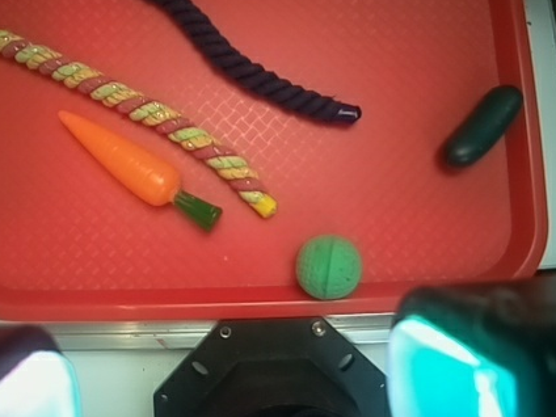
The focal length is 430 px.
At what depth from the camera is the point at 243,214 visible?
290 mm

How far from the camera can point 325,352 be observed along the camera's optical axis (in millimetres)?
273

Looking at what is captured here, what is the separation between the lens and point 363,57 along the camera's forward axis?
30.7 cm

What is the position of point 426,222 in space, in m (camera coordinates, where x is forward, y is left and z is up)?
(0.304, -0.102, -0.009)

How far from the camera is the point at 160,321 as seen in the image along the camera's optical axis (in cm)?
26.8

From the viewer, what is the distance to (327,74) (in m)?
0.302

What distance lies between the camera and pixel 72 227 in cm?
27.6

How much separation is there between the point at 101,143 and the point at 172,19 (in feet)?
0.332

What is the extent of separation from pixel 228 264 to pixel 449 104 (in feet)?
0.626

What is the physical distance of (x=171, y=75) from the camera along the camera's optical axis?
0.289m

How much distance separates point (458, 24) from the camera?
1.039 feet

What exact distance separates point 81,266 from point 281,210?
0.452 ft

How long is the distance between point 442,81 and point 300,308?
7.39 inches

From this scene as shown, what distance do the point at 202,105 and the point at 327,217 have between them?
0.113 metres

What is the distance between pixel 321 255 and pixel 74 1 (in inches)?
9.58

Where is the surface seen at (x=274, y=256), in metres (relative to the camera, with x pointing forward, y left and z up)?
(0.290, 0.002, -0.032)

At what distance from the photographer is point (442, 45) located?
12.37 inches

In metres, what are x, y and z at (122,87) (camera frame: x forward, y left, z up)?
(0.276, 0.102, 0.080)
